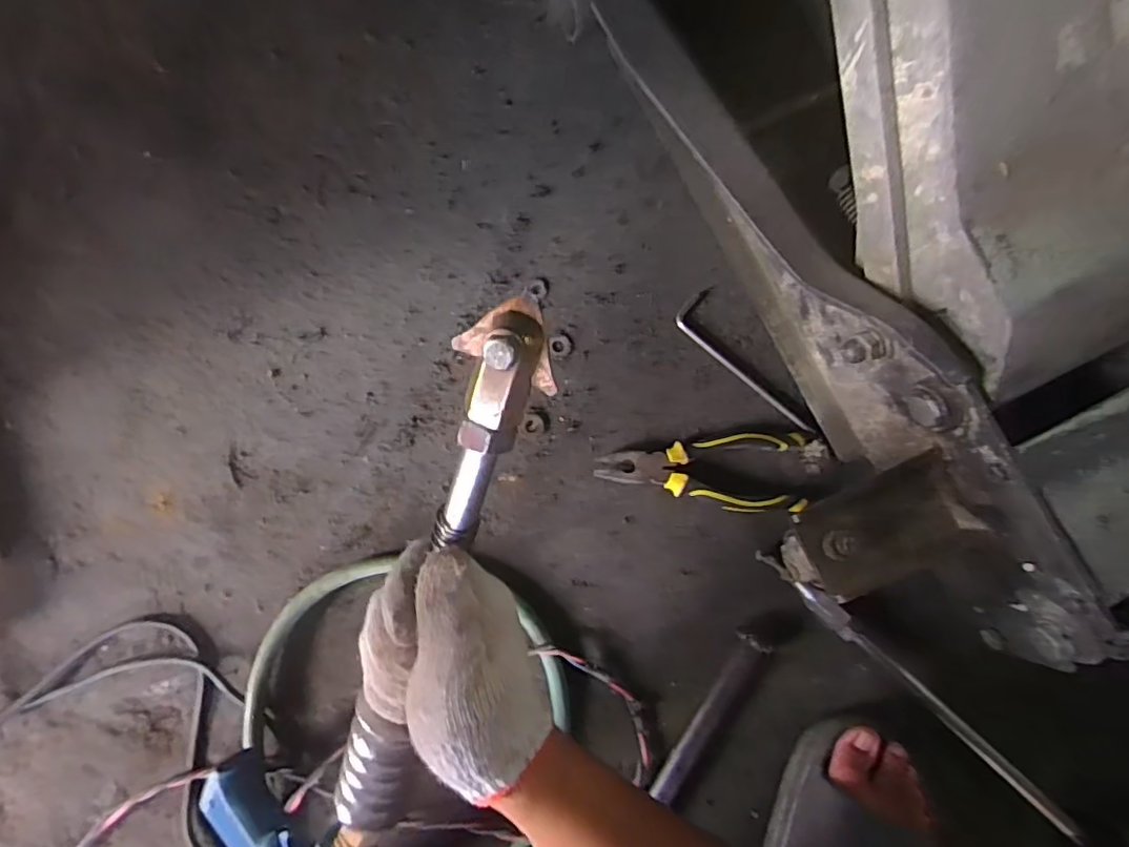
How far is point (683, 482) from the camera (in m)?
0.57
